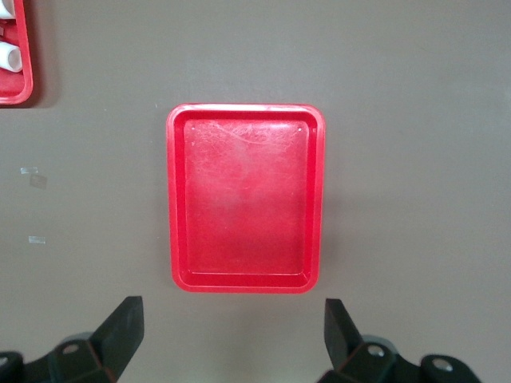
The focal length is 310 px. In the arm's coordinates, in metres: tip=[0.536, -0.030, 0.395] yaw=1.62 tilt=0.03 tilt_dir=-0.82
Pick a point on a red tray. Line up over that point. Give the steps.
Red tray: at (245, 163)
Going straight down, the gripper lands at: (254, 195)
Error right in the image ≈ -0.014 m
Error up in the image ≈ 0.060 m
Image right, in the arm's axes = (cos(yaw), sin(yaw)) = (cos(1.62), sin(1.62)) = (-0.049, 0.999)
Image up, in the arm's axes = (-sin(yaw), cos(yaw)) = (-0.999, -0.049)
Move = error right · image right + error up · image up = -0.014 · (-0.049, 0.999) + 0.060 · (-0.999, -0.049) = (-0.059, -0.017) m
New position = tip + move = (0.536, -0.030) + (-0.059, -0.017) = (0.477, -0.047) m
Length of the move = √((-0.059)² + (-0.017)²) = 0.061 m
Lined up before the move (within 0.02 m)? 0.061 ≥ 0.02, so no
